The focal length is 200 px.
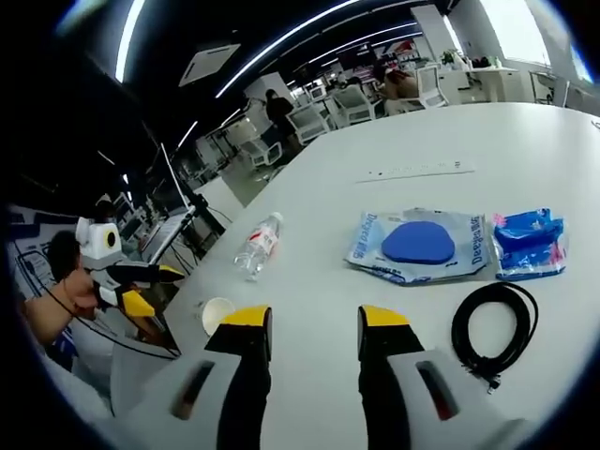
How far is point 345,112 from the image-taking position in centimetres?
248.9

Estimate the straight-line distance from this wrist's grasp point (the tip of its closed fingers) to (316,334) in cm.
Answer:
14.8

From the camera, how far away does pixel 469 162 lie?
32.8 centimetres

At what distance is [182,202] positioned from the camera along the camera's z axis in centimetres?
54.7

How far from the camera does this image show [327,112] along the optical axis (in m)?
3.331

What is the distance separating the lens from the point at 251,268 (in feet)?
1.230

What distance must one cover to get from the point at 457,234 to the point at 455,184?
14.4cm

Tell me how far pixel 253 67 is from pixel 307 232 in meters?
5.603

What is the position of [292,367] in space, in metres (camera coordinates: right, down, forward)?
(-0.023, 0.196, 0.207)

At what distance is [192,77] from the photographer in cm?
225.6

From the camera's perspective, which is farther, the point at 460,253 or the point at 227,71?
the point at 227,71

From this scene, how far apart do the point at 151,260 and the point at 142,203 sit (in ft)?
15.042

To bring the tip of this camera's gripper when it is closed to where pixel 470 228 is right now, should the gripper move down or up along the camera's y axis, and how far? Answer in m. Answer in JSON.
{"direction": "up", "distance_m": 0.041}

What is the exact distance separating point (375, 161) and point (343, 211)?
0.217 metres

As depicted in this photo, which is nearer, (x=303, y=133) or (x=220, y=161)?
(x=303, y=133)

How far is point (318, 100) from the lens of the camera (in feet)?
10.099

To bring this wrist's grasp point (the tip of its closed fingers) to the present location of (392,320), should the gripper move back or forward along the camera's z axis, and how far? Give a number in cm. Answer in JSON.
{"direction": "back", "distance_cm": 4.5}

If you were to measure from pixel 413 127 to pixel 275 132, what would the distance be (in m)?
3.160

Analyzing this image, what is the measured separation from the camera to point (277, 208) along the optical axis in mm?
600

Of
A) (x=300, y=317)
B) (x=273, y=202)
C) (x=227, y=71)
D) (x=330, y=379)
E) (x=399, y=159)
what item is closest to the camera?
(x=330, y=379)

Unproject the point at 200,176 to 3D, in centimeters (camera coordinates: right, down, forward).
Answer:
(-307.1, -117.3, 483.3)

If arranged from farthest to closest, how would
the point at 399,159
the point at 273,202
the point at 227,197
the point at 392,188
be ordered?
the point at 227,197 > the point at 273,202 > the point at 399,159 > the point at 392,188

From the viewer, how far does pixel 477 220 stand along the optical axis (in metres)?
0.213

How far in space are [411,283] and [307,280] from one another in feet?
0.553

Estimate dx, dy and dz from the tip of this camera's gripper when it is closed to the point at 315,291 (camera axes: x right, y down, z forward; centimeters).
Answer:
(-0.3, 5.9, 17.0)

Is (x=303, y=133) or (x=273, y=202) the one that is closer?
(x=273, y=202)

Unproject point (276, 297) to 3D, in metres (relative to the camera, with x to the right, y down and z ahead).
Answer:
(-0.060, 0.138, 0.323)
